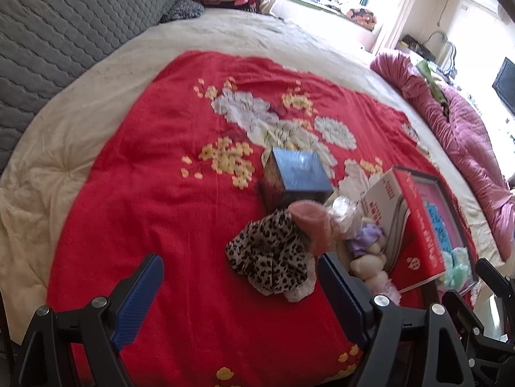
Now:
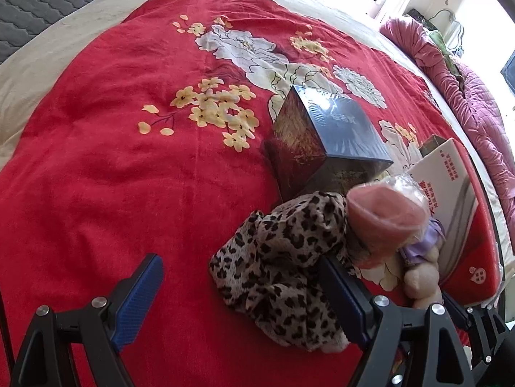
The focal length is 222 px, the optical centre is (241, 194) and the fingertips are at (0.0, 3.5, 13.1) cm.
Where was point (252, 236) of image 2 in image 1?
[247, 233]
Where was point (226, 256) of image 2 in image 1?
[234, 244]
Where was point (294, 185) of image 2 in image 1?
[272, 207]
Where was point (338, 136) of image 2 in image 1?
[293, 179]
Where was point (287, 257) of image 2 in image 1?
[264, 243]
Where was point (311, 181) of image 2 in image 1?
[280, 204]
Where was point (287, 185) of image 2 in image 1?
[269, 207]
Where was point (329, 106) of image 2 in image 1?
[293, 160]
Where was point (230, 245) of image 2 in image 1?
[236, 239]
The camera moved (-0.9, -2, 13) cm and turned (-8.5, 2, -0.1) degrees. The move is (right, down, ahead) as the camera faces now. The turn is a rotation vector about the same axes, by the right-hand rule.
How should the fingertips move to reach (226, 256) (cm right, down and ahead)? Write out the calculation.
Same point in image 1: (234, 244)
Lens distortion: small
Without the rotation = (234, 244) rotated by (8.5, -2, 0.1) degrees = (226, 210)
Shift in y = 210 - 256 = -46 px
Pixels from centre = 210 - 194 = 16 px
Depth = (focal length × move down - pixels from centre × move ahead) / shift = (222 × (-2) - 16 × 13) / (-46) = (-444 - 208) / (-46) = -652 / (-46) = 14.2 cm
Right of the camera = (x - centre x) × depth / focal length = (226 - 241) × 14.2 / 222 = -1.0 cm
Down from the camera = (y - centre y) × depth / focal length = (256 - 194) × 14.2 / 222 = 4.0 cm
From the fingertips = (right, down, depth) - fingertips = (-1.0, 4.0, 14.2) - (0.0, 3.5, 13.1) = (-1.0, 0.5, 1.1) cm
Would closing now pinch that exact spot? maybe
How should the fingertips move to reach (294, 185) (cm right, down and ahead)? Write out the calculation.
Same point in image 1: (272, 207)
Lens distortion: small
Without the rotation = (272, 207) rotated by (8.5, -2, 0.1) degrees = (264, 174)
Shift in x = 264 - 294 = -30 px
Pixels from centre = 264 - 241 = 23 px
Depth = (focal length × move right - pixels from centre × move ahead) / shift = (222 × (-0.9) - 23 × 13) / (-30) = (-199.8 - 299) / (-30) = -498.8 / (-30) = 16.6 cm
Right of the camera = (x - centre x) × depth / focal length = (294 - 241) × 16.6 / 222 = 4.0 cm
Down from the camera = (y - centre y) × depth / focal length = (185 - 194) × 16.6 / 222 = -0.7 cm
From the fingertips = (right, down, depth) - fingertips = (4.0, -0.7, 16.6) - (0.0, 3.5, 13.1) = (4.0, -4.2, 3.5) cm
Would closing now pinch that exact spot? no
